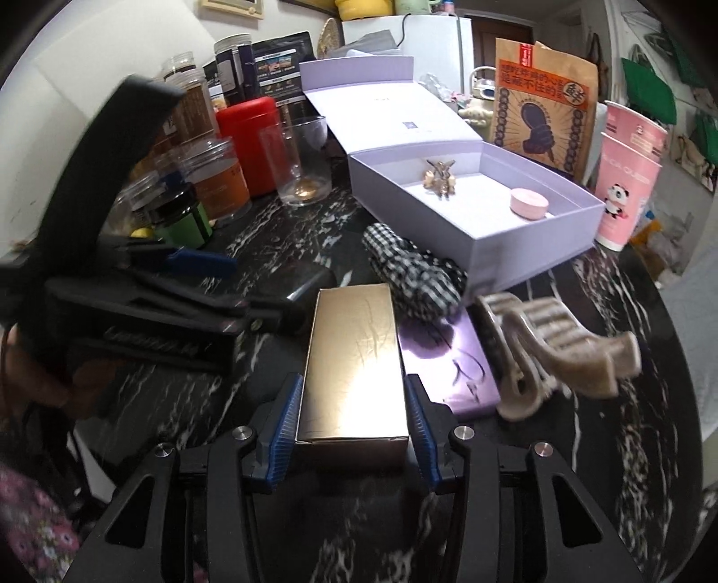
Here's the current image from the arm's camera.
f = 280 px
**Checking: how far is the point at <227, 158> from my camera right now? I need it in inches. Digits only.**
11.4

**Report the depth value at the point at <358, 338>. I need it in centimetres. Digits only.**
13.4

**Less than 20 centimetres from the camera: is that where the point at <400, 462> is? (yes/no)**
yes

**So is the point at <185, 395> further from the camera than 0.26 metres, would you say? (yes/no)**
no

